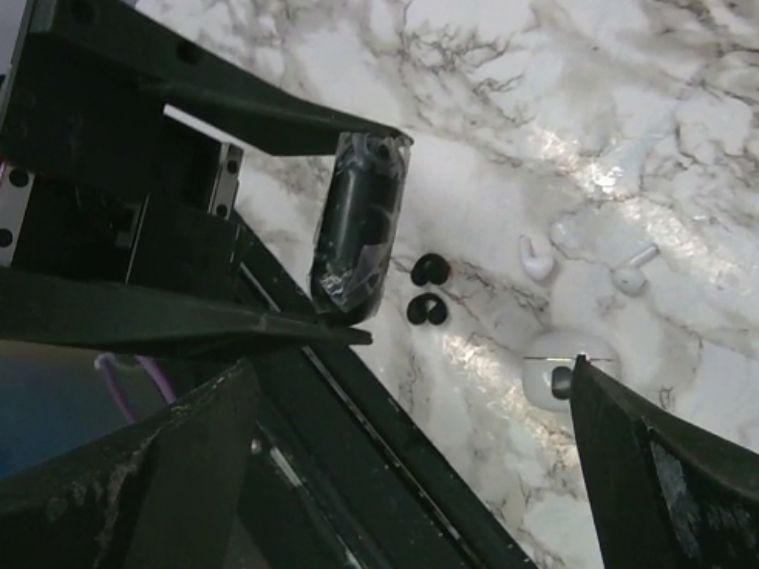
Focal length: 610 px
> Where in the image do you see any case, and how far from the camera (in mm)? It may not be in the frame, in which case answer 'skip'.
column 359, row 243, 197 millimetres
